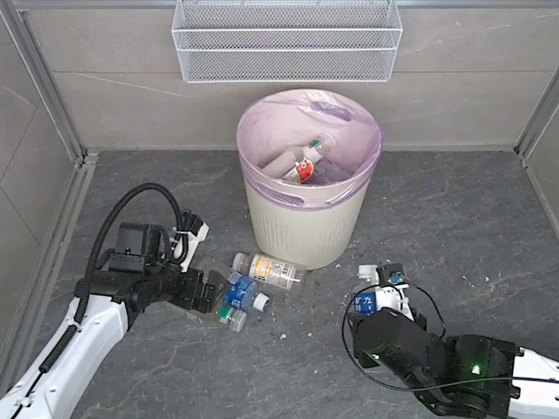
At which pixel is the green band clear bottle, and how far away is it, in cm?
(236, 320), 88.5 cm
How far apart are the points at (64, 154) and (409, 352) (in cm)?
103.4
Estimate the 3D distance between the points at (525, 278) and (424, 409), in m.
0.375
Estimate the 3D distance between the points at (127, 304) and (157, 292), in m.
0.115
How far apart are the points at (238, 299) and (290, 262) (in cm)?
13.2
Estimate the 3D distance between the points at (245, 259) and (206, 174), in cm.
30.2
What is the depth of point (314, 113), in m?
0.948
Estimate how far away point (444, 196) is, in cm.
114.0
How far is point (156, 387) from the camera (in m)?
0.854
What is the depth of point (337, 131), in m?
0.968
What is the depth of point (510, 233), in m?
1.069
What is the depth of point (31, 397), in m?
0.443
